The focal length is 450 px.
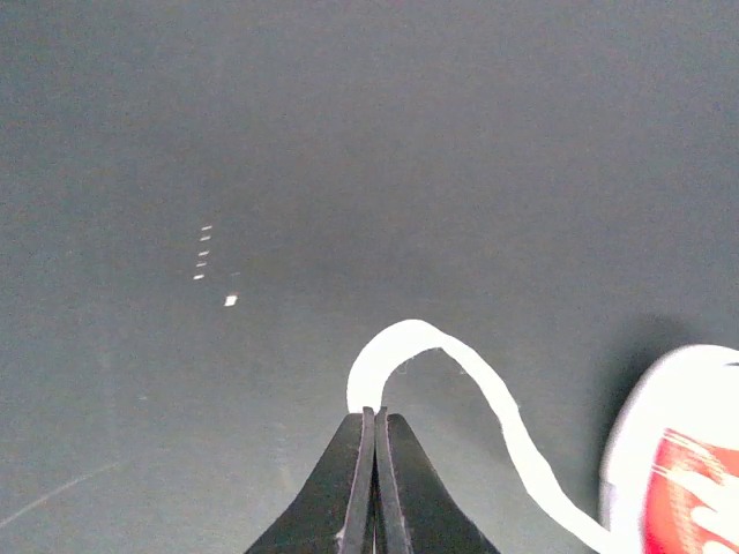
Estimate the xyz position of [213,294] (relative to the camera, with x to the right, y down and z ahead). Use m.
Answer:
(-0.082, 0.007, 0.235)

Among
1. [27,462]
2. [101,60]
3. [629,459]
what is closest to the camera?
[27,462]

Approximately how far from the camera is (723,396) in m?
0.23

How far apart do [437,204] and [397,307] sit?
0.219 feet

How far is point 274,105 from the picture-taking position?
26.5cm

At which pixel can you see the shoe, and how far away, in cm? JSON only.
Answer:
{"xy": [681, 461], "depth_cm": 22.1}

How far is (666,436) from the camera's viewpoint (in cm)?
22.5

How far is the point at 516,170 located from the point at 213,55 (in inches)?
7.72

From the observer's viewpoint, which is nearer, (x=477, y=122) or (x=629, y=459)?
(x=629, y=459)

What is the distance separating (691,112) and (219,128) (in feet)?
1.06

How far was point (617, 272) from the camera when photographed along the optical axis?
0.28 meters

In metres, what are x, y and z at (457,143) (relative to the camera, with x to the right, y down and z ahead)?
(0.054, -0.085, 0.280)

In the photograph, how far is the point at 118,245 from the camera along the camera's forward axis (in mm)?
233

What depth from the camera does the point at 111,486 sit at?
0.684ft

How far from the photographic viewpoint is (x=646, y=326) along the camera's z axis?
0.28m

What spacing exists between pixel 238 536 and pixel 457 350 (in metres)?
0.14

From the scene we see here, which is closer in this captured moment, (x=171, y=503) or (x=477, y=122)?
(x=171, y=503)

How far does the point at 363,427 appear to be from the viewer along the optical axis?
3.25 inches
